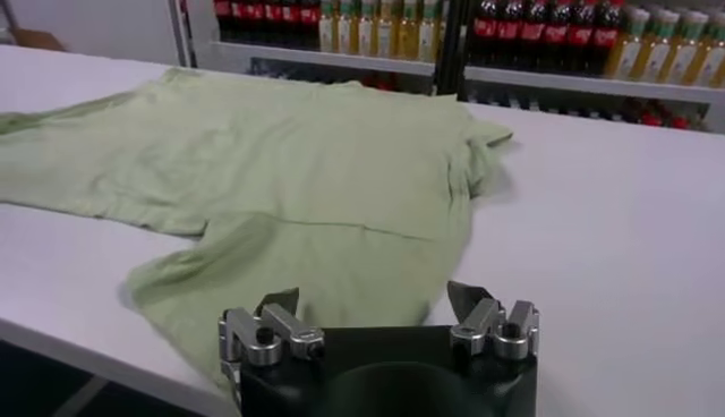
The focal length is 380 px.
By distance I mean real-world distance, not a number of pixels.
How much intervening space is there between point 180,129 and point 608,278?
50.0 cm

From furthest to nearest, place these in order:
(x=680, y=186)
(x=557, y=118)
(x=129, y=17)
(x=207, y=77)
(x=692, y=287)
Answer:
(x=129, y=17) → (x=207, y=77) → (x=557, y=118) → (x=680, y=186) → (x=692, y=287)

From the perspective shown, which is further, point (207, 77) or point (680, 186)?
point (207, 77)

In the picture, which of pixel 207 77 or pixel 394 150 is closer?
pixel 394 150

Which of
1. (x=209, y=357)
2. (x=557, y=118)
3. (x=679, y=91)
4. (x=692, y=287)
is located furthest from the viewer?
(x=679, y=91)

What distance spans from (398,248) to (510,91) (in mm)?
1365

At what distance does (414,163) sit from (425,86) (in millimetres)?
1211

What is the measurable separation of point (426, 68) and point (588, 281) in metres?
1.151

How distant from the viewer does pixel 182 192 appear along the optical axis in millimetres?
360

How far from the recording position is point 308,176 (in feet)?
1.316

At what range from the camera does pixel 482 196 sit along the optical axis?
0.383 m

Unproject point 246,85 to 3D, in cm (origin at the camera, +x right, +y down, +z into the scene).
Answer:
(-21.4, -22.6, 66.4)

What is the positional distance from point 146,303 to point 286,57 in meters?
1.346

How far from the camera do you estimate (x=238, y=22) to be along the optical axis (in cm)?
142.9

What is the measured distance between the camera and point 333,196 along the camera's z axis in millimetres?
368

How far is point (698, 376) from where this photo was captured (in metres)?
0.221

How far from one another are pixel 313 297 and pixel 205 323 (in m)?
0.069

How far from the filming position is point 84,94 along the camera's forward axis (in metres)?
0.592

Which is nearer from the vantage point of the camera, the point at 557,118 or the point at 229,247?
the point at 229,247

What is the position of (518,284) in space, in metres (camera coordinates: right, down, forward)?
(0.113, 0.053, 0.278)

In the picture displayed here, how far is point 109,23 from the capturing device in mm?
2299

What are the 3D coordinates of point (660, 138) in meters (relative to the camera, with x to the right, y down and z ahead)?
(0.427, -0.108, 0.539)

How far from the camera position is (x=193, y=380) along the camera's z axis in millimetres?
202
